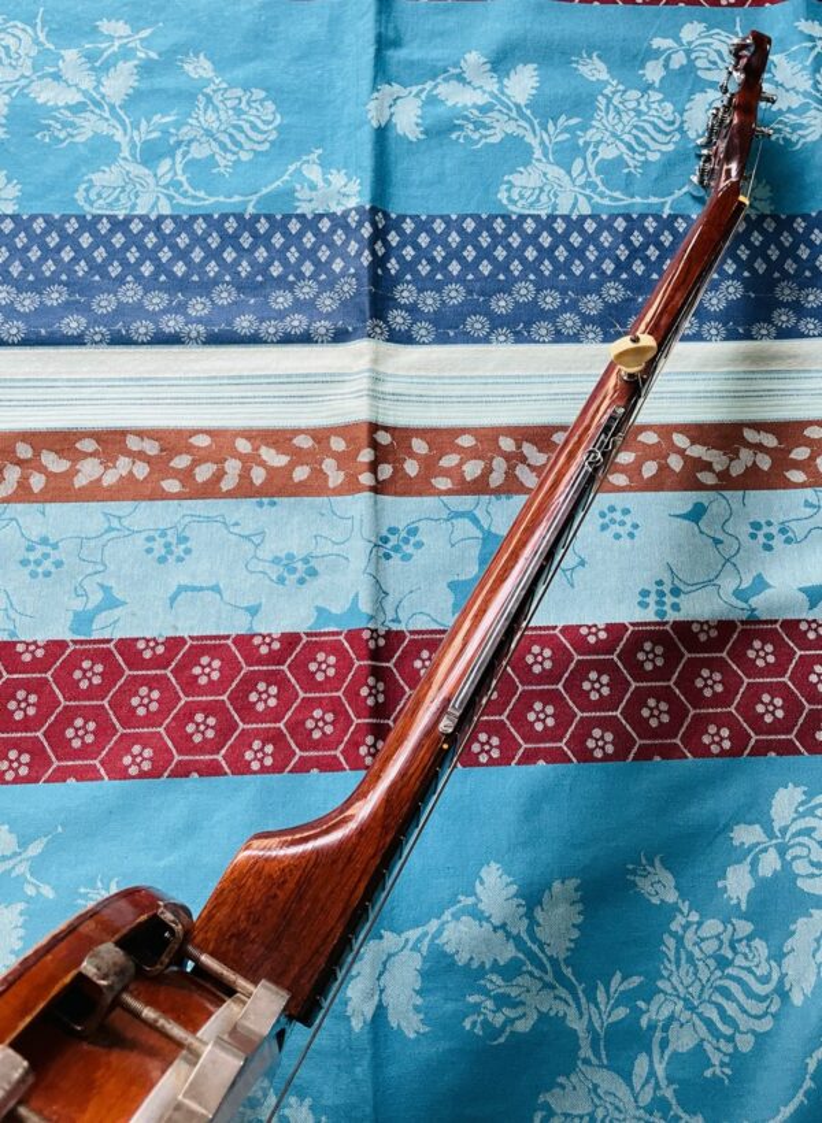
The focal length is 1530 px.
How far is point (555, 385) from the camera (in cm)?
119.0
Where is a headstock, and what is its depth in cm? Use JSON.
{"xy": [735, 118], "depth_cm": 119.2}
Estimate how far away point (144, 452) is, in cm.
115.1
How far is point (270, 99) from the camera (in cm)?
128.4
